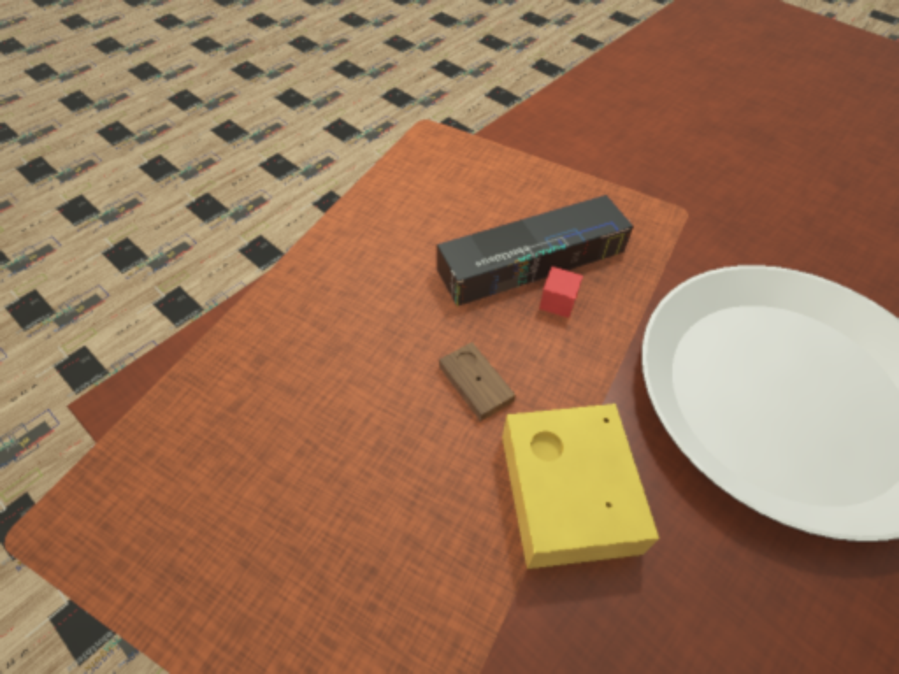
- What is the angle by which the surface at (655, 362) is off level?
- 37°
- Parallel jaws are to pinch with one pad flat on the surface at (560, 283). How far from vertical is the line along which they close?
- 1°
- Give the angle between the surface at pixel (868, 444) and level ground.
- 0°
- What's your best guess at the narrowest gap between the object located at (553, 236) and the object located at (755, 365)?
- 7.8 centimeters
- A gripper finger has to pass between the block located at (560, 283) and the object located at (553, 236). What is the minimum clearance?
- 1.2 centimeters
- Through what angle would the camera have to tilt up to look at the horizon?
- 54°
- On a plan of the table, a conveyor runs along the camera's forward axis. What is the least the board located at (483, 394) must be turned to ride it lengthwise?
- 34°
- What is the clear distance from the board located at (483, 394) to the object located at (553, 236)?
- 5.3 centimeters
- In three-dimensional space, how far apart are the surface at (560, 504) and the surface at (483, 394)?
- 12.4 centimeters
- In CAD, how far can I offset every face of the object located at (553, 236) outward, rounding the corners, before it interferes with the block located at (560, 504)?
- 14.8 centimeters
